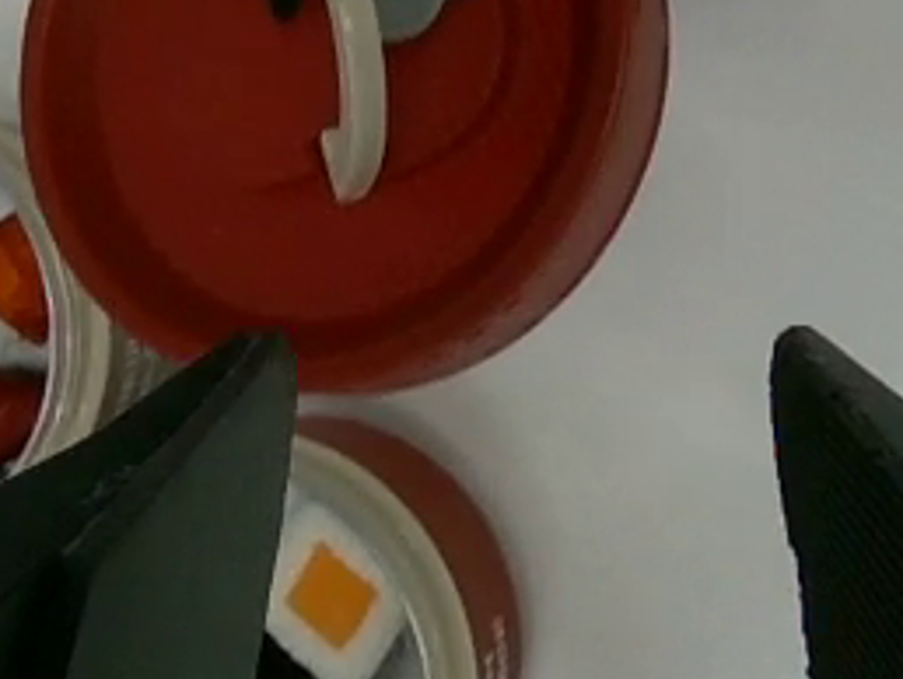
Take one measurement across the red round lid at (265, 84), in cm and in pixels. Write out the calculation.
Physical size ≈ 10.9 cm
Edges: (26, 84), (663, 84)
Size in pixels = 663 - 26 = 637 px
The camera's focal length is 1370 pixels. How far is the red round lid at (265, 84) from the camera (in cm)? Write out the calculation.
Depth = focal length × physical size / size in pixels = 1370 × 10.9 / 637 = 23.4 cm
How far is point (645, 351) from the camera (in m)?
0.343
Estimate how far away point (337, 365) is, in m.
0.215
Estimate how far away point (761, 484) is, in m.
0.332
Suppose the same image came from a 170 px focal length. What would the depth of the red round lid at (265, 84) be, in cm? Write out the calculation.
Depth = focal length × physical size / size in pixels = 170 × 10.9 / 637 = 2.9 cm
